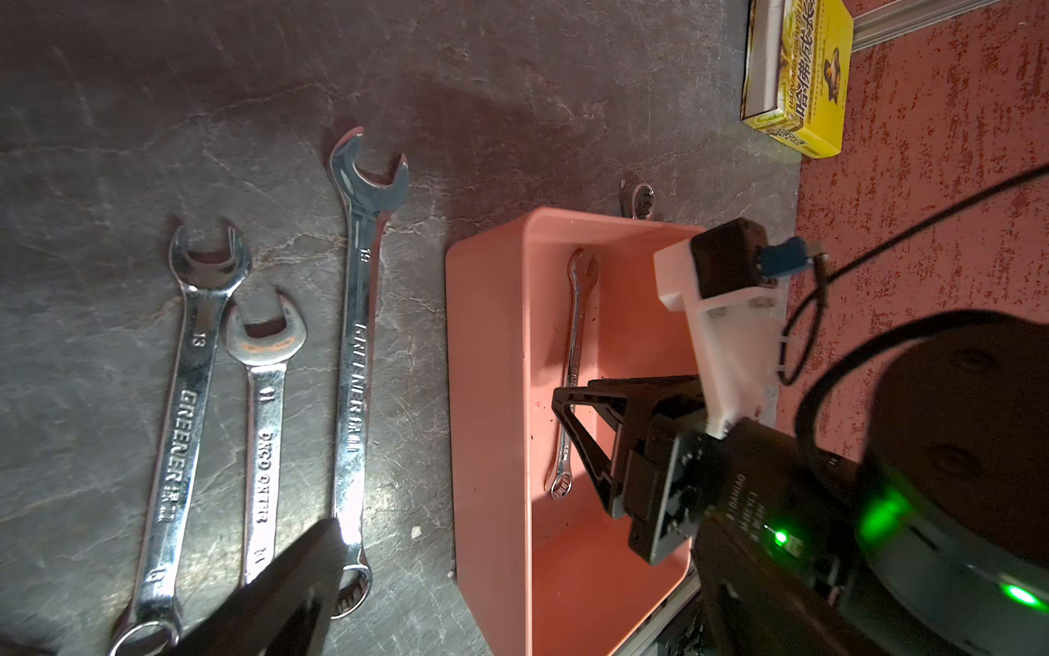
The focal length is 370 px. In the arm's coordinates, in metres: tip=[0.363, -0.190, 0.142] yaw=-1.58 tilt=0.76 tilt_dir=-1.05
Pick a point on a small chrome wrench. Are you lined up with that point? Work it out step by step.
Small chrome wrench: pixel (574, 351)
Going straight down, the gripper lands at: (370, 408)
Gap right in the image ≈ 0.154 m
Gap up in the image ≈ 0.009 m
Image right, in the arm's axes = (cos(yaw), sin(yaw)) = (cos(-1.58), sin(-1.58)) = (-0.009, -1.000)
Image up, in the arm's axes = (-sin(yaw), cos(yaw)) = (1.000, -0.009)
Move = gap right × image right + gap up × image up = 0.154 × (-0.009, -1.000) + 0.009 × (1.000, -0.009) = (0.008, -0.154) m
Target = tip + move = (0.363, -0.190) + (0.008, -0.154) = (0.371, -0.344) m
Length of the move = √(0.008² + (-0.154)²) = 0.154 m
Lined up (within 0.02 m)? 0.154 ≥ 0.02, so no
